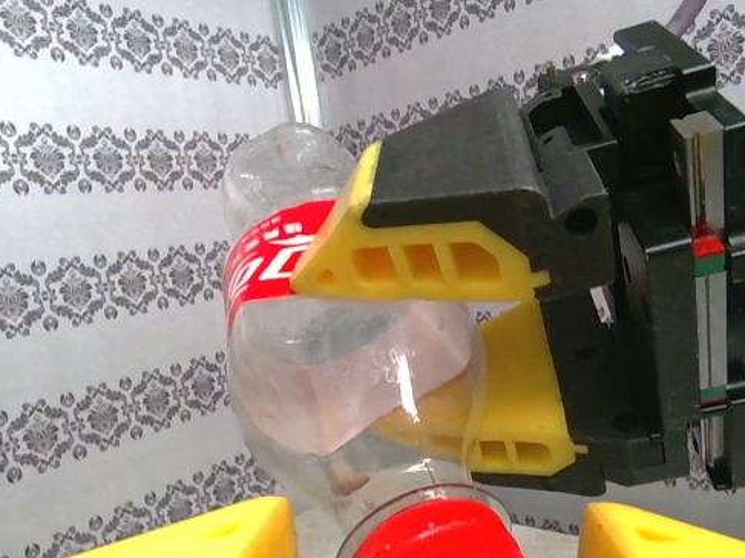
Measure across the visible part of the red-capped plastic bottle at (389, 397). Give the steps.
Physical size ≈ 5.5 cm
Endpoints: (242, 432), (484, 376)
Size in pixels = √((484 − 242)² + (432 − 376)²) = 248 px
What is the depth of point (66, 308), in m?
0.604
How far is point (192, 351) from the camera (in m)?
0.712
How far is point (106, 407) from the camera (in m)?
0.632
